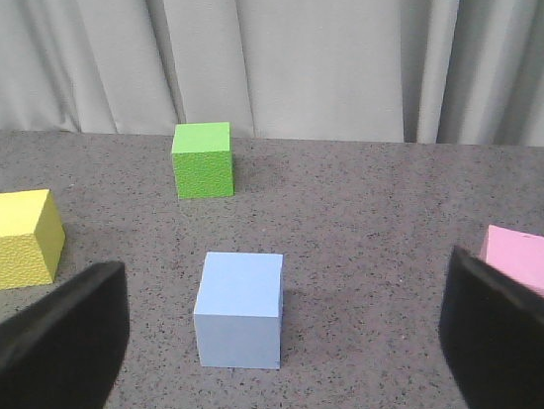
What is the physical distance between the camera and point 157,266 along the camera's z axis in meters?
0.461

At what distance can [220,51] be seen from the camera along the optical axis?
0.564m

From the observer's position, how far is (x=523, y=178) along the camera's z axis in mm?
560

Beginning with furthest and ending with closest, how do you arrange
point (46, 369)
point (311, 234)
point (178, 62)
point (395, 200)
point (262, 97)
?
point (262, 97) > point (178, 62) > point (395, 200) > point (311, 234) > point (46, 369)

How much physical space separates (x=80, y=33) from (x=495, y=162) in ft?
1.740

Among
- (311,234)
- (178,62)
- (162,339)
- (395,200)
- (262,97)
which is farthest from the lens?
(262,97)

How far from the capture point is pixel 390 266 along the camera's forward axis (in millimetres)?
454

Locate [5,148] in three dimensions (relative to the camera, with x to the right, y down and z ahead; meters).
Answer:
(-0.342, -0.073, 0.634)

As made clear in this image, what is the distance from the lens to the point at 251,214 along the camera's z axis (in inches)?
20.41

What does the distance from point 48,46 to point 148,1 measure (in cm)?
14.7

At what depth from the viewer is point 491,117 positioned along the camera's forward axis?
61.9cm

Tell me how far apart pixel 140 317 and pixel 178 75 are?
301mm

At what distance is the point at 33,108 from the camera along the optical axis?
0.646m

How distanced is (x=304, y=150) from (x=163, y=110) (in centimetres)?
19.0

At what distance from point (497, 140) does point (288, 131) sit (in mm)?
286

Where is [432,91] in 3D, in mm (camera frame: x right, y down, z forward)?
(198, -139, 589)

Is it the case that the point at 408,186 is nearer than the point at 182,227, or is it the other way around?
the point at 182,227

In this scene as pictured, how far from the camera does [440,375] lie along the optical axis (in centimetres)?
36.6

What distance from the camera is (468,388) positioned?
9.5 cm

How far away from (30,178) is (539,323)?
0.600 metres

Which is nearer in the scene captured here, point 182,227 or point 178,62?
point 182,227

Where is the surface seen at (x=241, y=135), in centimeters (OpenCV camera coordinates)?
(-4.0, -9.2, 64.2)
